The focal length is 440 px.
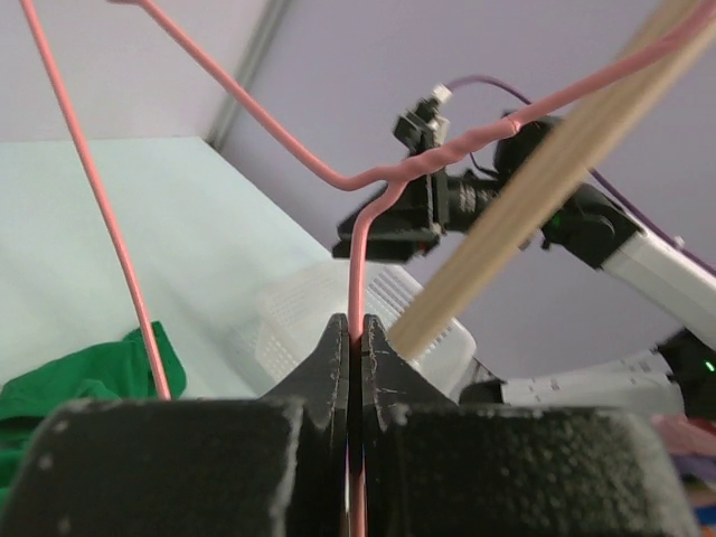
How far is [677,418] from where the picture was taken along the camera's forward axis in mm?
509

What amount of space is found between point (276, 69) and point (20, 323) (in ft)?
2.26

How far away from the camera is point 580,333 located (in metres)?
0.82

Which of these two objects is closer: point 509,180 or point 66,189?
point 509,180

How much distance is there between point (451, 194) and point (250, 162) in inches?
27.94

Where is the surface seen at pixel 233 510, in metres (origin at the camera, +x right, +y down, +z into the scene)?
(-0.009, 0.016, 0.029)

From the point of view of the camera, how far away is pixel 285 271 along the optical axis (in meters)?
0.79

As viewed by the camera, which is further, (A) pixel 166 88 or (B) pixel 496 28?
(A) pixel 166 88

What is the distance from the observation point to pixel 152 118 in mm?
833

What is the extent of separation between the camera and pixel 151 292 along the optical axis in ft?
1.91

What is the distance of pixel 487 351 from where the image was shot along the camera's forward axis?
90.5cm

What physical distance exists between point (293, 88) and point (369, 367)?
36.35 inches

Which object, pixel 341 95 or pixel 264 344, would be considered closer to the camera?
pixel 264 344

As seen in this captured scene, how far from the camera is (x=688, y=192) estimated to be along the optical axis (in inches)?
26.82

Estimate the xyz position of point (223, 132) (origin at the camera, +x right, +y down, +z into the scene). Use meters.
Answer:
(-0.320, -0.322, 1.006)

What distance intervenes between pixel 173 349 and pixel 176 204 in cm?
31.5

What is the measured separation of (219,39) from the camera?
2.714 ft
